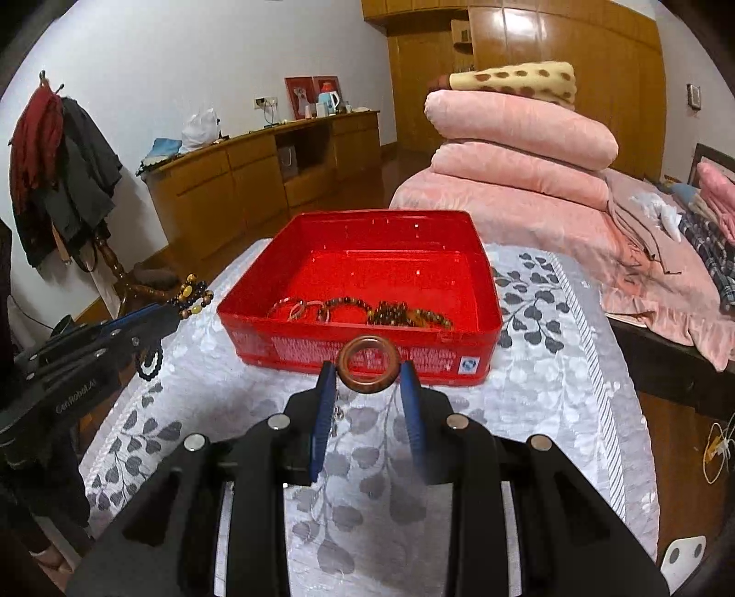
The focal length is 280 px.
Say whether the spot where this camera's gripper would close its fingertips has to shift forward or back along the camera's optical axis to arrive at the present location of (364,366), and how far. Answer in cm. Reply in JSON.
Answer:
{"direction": "forward", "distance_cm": 9.9}

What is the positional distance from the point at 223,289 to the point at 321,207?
1.676m

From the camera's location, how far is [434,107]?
0.737 m

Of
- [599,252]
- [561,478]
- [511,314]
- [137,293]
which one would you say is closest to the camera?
[561,478]

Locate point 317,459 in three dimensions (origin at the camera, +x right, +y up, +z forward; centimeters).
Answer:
(-1.4, -4.2, 6.7)

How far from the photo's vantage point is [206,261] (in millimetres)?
1450

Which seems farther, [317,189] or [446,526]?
[317,189]

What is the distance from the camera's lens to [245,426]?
0.211 m

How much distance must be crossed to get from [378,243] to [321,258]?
9.0 cm

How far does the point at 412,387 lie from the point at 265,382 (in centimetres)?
19.6

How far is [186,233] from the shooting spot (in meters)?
1.290

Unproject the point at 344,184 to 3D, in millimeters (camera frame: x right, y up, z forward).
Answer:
(-208, 1020, 2311)

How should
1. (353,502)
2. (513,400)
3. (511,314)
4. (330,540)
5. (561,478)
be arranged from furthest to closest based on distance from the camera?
1. (511,314)
2. (513,400)
3. (353,502)
4. (330,540)
5. (561,478)

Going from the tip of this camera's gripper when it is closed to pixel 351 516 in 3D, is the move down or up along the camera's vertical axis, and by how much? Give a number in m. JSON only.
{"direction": "down", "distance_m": 0.111}

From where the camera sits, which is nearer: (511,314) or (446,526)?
(446,526)

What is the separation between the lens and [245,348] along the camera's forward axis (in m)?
0.249

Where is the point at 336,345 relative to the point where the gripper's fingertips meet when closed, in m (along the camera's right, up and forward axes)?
(-0.026, 0.002, 0.089)

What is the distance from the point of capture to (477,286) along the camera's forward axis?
307 millimetres

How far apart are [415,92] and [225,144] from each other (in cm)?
295.1

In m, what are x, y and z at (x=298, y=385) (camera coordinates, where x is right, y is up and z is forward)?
(-0.064, -0.077, 0.245)

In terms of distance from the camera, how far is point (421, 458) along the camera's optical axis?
66 mm

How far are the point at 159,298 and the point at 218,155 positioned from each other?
2.778 feet

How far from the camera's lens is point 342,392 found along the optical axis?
0.777ft

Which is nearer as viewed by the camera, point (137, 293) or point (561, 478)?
point (561, 478)

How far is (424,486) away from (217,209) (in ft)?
5.474

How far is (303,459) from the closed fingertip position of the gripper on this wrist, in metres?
0.069

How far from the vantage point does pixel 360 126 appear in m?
2.234
